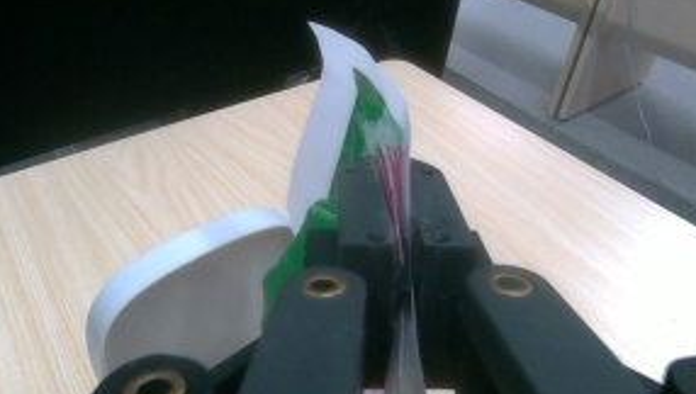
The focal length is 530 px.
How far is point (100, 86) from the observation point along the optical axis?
1.01m

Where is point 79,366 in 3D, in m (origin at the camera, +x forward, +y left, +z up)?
(0.313, 0.158, -0.099)

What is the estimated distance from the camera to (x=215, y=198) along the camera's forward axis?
43.2 cm

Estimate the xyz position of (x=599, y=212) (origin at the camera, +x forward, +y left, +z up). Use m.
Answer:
(0.458, -0.215, -0.013)

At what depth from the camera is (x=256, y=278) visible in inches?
6.75

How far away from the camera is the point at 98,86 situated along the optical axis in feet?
3.29

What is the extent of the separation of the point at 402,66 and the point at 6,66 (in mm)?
706

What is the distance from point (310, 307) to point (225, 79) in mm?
1186

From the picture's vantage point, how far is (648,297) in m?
0.39

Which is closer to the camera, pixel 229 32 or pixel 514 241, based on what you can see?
pixel 514 241

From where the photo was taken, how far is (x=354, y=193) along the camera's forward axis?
97 millimetres

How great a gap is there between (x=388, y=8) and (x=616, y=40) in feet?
2.65

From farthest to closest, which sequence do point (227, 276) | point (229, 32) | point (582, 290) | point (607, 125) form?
1. point (607, 125)
2. point (229, 32)
3. point (582, 290)
4. point (227, 276)

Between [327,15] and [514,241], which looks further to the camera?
[327,15]

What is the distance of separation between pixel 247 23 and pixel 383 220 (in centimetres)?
115.8

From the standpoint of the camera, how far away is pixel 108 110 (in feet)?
3.42

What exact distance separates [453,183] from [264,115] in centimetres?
20.0

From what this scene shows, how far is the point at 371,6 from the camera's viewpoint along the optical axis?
54.76 inches

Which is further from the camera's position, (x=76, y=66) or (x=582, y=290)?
(x=76, y=66)

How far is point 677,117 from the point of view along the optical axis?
6.332 feet

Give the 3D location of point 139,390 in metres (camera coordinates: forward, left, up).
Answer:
(0.059, 0.023, -0.021)

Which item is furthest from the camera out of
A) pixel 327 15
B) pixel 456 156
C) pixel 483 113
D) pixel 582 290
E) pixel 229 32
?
pixel 327 15

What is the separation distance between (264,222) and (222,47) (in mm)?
1068
